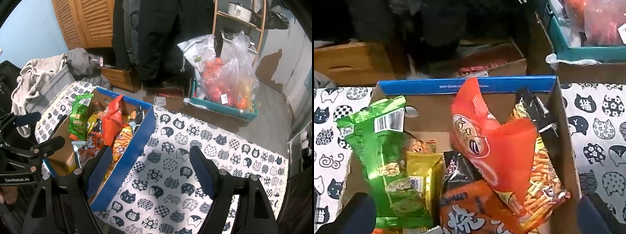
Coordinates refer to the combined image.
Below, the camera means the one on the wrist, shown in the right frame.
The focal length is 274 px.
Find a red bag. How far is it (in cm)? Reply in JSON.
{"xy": [500, 148], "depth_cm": 24.0}
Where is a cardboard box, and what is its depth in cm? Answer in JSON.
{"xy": [571, 175], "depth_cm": 25.3}
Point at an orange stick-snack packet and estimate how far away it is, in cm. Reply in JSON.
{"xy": [540, 175], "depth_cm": 27.2}
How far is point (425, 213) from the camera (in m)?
0.259
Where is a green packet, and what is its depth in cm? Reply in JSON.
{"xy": [388, 166], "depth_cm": 24.1}
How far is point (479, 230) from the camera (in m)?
0.241
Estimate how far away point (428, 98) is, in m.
0.354
